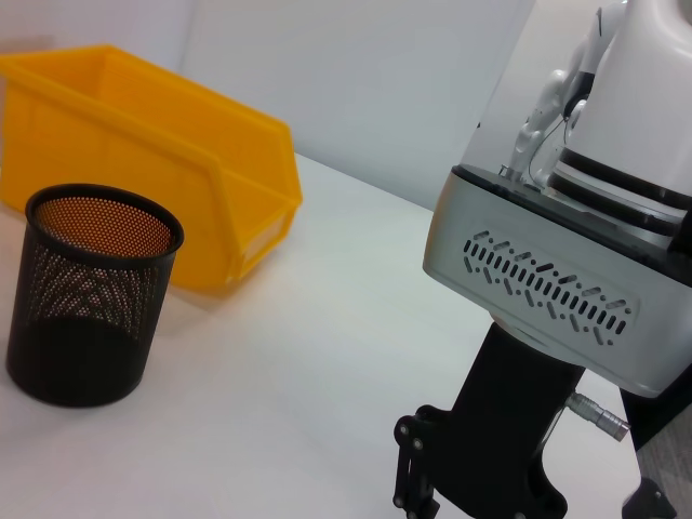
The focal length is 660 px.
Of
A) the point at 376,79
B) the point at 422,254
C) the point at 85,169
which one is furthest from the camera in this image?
the point at 376,79

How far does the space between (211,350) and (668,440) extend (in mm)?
1890

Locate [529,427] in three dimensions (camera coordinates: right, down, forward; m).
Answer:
(0.077, 0.067, 0.267)

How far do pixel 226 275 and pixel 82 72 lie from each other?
229mm

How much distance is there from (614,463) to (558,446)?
48 mm

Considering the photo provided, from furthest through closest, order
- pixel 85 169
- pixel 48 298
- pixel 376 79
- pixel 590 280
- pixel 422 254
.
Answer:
1. pixel 376 79
2. pixel 422 254
3. pixel 85 169
4. pixel 48 298
5. pixel 590 280

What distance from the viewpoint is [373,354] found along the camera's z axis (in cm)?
52.9

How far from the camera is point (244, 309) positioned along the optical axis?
0.52 m

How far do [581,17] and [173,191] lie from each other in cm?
215.2

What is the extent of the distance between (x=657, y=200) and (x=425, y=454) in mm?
144

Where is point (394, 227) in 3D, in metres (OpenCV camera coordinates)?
(0.065, -0.041, 0.773)

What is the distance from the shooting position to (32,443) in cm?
34.9

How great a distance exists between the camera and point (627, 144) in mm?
229

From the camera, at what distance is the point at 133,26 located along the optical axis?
72.3cm

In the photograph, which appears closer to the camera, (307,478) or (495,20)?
(307,478)

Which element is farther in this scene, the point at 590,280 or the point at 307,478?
the point at 307,478

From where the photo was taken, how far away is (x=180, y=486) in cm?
35.7

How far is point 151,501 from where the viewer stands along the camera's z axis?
34.3 cm

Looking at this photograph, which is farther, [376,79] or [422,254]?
[376,79]

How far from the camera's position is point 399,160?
0.88 metres

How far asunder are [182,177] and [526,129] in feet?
6.51

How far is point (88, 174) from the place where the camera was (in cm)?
48.9

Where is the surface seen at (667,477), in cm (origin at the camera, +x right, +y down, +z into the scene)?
(88.5, 58.1, 179.0)
